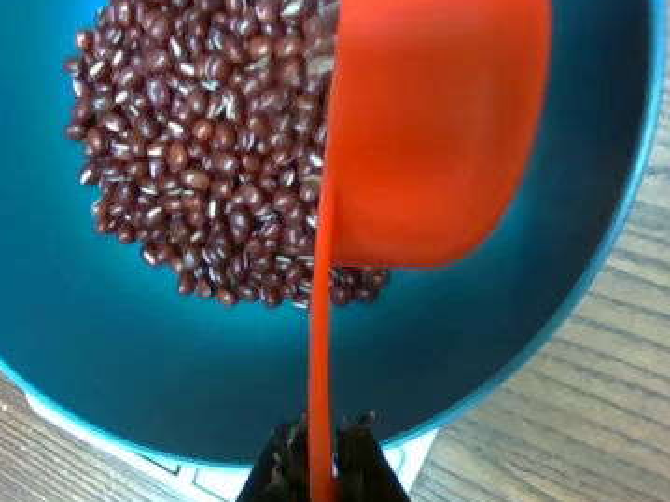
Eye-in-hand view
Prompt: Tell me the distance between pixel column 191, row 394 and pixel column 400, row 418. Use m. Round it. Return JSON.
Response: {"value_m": 0.06}

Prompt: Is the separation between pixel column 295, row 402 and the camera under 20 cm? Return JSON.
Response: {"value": true}

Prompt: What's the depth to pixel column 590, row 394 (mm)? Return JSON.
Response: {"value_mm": 209}

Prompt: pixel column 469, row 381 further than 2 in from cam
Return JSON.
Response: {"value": true}

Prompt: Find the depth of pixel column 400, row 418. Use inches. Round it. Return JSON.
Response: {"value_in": 5}

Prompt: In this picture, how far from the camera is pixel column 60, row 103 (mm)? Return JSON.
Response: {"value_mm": 176}

